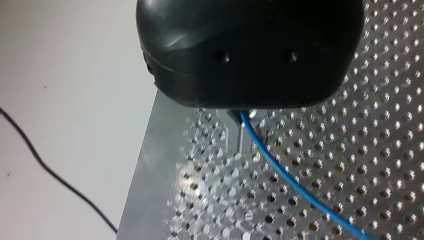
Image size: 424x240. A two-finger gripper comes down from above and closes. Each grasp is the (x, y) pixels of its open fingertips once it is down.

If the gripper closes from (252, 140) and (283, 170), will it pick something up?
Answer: Yes

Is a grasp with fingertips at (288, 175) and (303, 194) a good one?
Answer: No

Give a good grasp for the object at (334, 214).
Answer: [[291, 202], [312, 179]]

